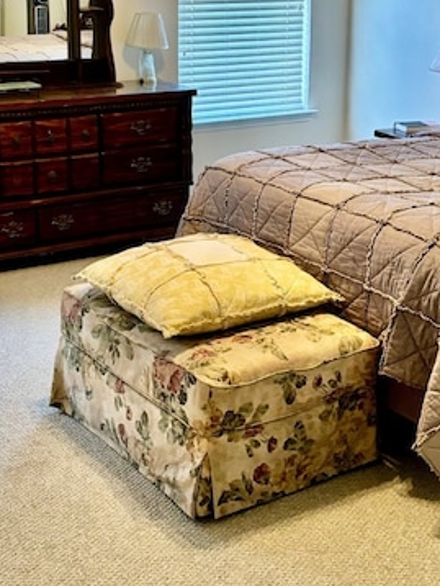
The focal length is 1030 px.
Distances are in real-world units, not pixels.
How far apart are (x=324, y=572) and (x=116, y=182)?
111 inches

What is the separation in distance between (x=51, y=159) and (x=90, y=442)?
6.30 feet

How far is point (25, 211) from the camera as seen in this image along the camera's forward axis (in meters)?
4.86

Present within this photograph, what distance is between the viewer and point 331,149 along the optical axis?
407 cm

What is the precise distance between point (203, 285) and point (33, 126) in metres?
2.07

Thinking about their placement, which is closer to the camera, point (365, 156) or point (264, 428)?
point (264, 428)

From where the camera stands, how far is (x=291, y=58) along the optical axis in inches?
240

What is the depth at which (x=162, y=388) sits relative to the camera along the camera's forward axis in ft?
9.55

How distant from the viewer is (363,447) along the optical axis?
3120 mm

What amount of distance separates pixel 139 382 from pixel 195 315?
27 cm

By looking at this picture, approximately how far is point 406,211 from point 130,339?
933 millimetres

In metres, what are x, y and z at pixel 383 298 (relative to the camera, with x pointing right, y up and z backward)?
(0.49, -0.01, -3.05)

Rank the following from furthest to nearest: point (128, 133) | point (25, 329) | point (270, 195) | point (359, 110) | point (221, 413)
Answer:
point (359, 110) → point (128, 133) → point (25, 329) → point (270, 195) → point (221, 413)

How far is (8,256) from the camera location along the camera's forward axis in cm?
488

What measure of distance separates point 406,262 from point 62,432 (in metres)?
1.25

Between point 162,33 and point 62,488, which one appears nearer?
point 62,488

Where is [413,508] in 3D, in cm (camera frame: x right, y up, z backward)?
(55, -60, -295)

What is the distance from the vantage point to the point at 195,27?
5693mm

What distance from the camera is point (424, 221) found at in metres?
3.07

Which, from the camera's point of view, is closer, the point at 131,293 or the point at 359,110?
the point at 131,293

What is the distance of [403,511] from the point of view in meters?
2.93

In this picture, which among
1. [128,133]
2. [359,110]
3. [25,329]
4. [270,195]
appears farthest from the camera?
[359,110]

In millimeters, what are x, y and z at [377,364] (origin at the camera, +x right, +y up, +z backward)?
(466, -208, -3051)
